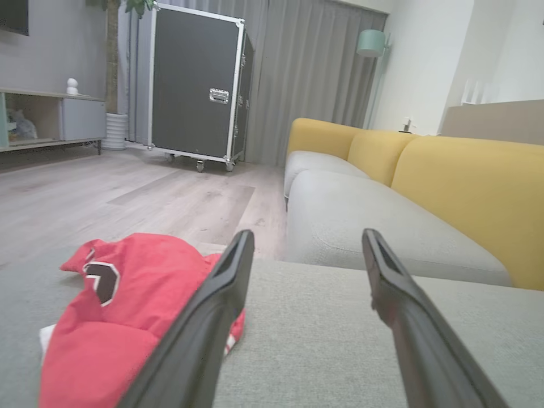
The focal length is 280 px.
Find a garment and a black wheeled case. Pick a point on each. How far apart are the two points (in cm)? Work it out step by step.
Garment: pixel (130, 295), depth ~ 25.0 cm
Black wheeled case: pixel (198, 85), depth ~ 229.8 cm
Gap across the image ~ 139.2 cm
Depth gap = 229.8 - 25.0 = 204.8 cm
Straight-line distance = sqrt(gap across the image**2 + depth gap**2) = sqrt(139.2**2 + 204.8**2) = 247.6 cm
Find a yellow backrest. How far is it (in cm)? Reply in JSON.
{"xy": [509, 204], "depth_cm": 82.7}
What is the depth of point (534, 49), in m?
1.47
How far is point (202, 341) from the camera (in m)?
0.07
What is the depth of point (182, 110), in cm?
234.7
